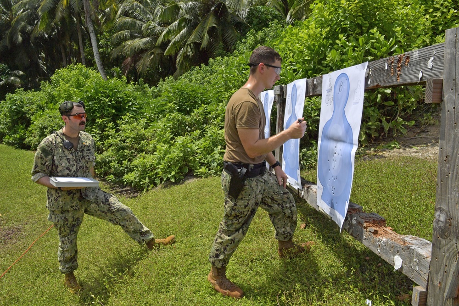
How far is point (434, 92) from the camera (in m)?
1.926
